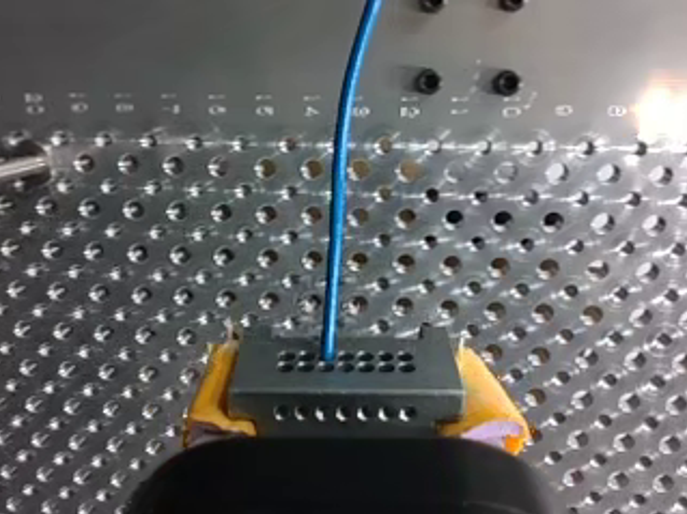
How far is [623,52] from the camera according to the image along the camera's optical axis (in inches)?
9.89

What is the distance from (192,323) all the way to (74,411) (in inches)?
3.18

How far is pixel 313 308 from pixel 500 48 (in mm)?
133

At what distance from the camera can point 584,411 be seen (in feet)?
0.95

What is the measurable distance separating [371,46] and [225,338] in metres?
0.14

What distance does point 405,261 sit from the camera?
285 millimetres

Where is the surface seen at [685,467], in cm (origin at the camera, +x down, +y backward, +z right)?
(9.6, -29.5, 15.6)

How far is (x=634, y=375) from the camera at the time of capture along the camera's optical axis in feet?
0.93

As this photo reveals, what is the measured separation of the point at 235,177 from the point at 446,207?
0.09 m

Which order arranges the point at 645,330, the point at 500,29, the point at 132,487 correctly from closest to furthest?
the point at 500,29 → the point at 645,330 → the point at 132,487

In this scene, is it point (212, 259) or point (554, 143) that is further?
point (212, 259)

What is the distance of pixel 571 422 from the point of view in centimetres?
29.3

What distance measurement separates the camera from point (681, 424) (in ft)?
0.94

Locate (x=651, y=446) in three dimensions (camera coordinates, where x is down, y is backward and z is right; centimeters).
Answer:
(8.5, -29.2, 13.9)

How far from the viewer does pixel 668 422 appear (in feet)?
0.95

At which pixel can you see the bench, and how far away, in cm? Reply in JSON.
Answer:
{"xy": [629, 323], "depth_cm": 27.9}

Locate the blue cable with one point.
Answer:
[341,183]

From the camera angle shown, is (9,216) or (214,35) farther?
(9,216)

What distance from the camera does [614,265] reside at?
0.27 metres

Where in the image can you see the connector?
[345, 377]
